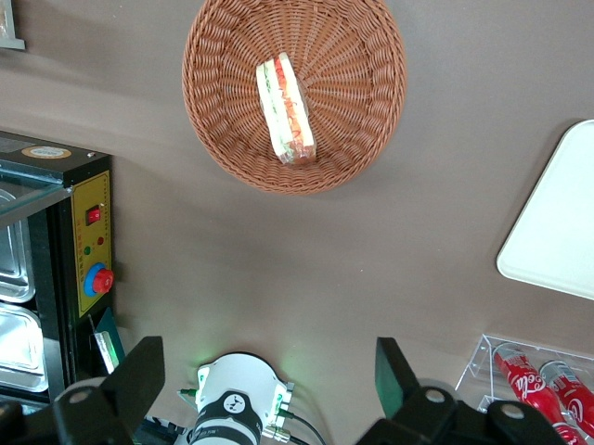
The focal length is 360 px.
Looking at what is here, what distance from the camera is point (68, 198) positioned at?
19.57 inches

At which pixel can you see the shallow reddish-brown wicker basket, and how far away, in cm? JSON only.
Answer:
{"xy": [223, 139], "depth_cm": 52.7}

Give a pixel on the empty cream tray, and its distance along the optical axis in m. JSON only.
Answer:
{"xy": [558, 222], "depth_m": 0.567}

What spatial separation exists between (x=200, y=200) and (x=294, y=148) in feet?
0.81

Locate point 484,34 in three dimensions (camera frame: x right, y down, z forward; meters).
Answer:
(0.245, -0.256, 0.475)

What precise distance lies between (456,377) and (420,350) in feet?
0.33

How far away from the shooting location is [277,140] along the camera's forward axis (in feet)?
1.43

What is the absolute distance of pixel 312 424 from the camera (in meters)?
0.81

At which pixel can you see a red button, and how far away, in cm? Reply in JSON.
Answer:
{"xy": [100, 241], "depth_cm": 60.4}

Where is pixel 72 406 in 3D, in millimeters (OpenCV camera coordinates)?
(-64, 50, 100)

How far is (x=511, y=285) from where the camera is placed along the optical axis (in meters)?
0.62

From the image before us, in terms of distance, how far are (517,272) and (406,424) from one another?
0.62 meters

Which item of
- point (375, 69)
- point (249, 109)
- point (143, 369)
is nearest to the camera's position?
point (143, 369)

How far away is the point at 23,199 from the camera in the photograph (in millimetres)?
427

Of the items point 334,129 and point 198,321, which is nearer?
point 334,129

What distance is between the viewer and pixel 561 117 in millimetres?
507

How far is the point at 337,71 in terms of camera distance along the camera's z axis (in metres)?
0.50

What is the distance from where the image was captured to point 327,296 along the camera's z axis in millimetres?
666

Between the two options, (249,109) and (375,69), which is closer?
(375,69)

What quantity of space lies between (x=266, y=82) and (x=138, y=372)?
0.42 m

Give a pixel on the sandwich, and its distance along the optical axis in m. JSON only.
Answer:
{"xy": [286, 109], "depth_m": 0.445}
